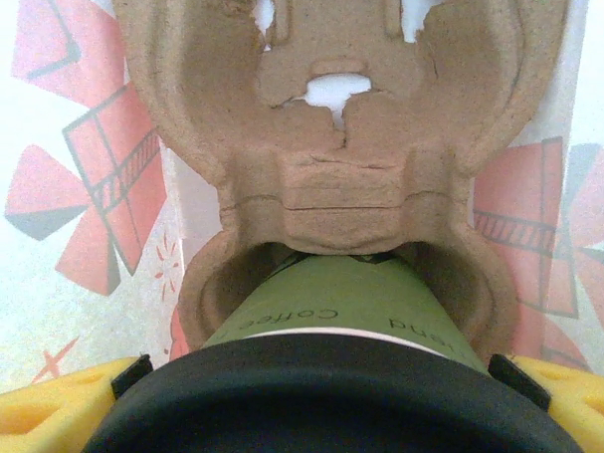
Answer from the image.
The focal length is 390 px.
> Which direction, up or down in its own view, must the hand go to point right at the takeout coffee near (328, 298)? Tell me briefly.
Up from the camera's view.
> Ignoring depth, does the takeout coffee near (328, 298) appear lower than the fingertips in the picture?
No.
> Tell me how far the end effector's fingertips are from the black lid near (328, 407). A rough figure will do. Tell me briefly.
Roughly 0.04 m.
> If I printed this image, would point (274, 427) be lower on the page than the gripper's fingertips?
Yes.
